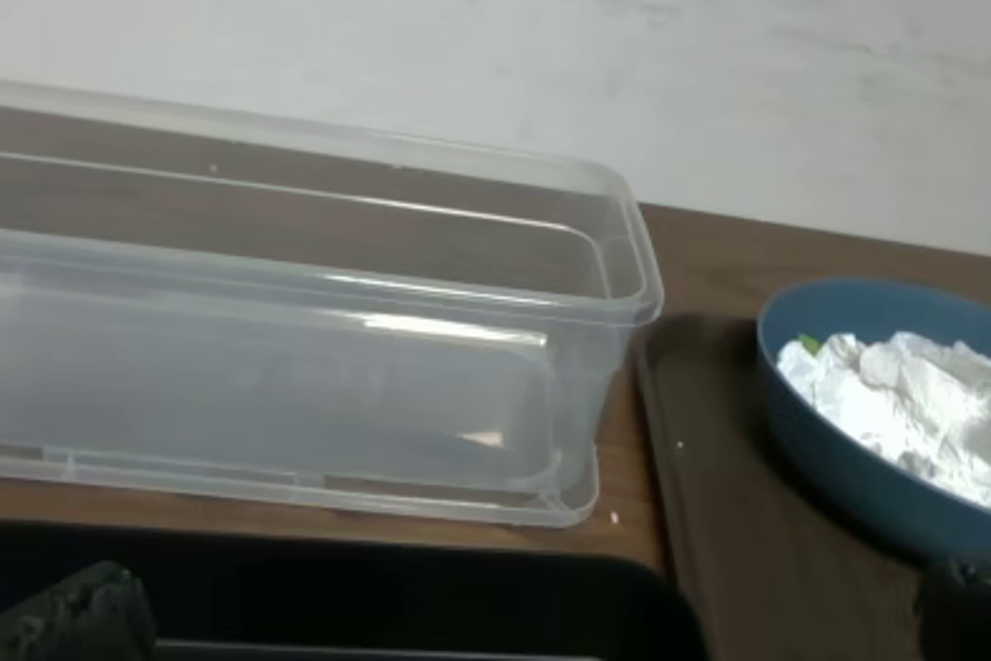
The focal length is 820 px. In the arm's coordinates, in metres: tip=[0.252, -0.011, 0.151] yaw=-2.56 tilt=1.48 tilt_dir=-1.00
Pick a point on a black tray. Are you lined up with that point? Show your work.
Black tray: pixel (353, 652)
Where the gripper would land if lowered straight down: below the picture
Error right in the picture ≈ -0.027 m
Error up in the picture ≈ 0.103 m
Picture right, in the arm's axes = (cos(yaw), sin(yaw)) = (cos(-2.56), sin(-2.56)) = (-0.836, -0.549)
Picture up, in the arm's axes = (-sin(yaw), cos(yaw)) = (0.549, -0.836)
Move = error right × picture right + error up × picture up = -0.027 × (-0.836, -0.549) + 0.103 × (0.549, -0.836) = (0.079, -0.071) m
Target = tip + move = (0.252, -0.011) + (0.079, -0.071) = (0.331, -0.082) m
Distance to move = √(0.079² + (-0.071)²) = 0.106 m
Lined up (within 0.02 m)? 0.106 ≥ 0.02, so no
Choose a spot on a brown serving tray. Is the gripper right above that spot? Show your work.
Brown serving tray: pixel (801, 586)
Where the gripper would land if lowered straight down: below the picture
Error right in the picture ≈ 0.138 m
Error up in the picture ≈ 0.153 m
Picture right, in the arm's axes = (cos(yaw), sin(yaw)) = (cos(-2.56), sin(-2.56)) = (-0.836, -0.549)
Picture up, in the arm's axes = (-sin(yaw), cos(yaw)) = (0.549, -0.836)
Move = error right × picture right + error up × picture up = 0.138 × (-0.836, -0.549) + 0.153 × (0.549, -0.836) = (-0.031, -0.204) m
Target = tip + move = (0.252, -0.011) + (-0.031, -0.204) = (0.221, -0.215) m
Distance to move = √((-0.031)² + (-0.204)²) = 0.206 m
Lined up (within 0.02 m)? 0.206 ≥ 0.02, so no
